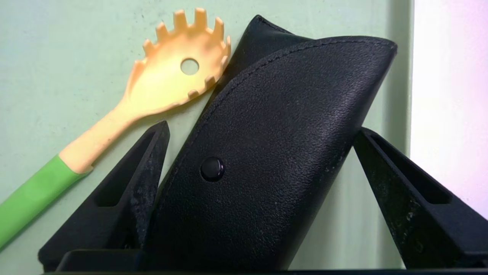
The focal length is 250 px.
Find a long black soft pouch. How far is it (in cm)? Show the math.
Location: (278, 125)
Edges: (199, 118), (330, 187)
Span in the image = √((330 − 199)² + (187 − 118)²) = 148 px
Actual span ≈ 5.9 cm
Distance from the camera = focal length × actual span / span in the image = 250 × 5.9 / 148 = 10.0 cm
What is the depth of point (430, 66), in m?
0.150
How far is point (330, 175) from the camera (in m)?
0.097
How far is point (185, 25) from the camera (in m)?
0.129
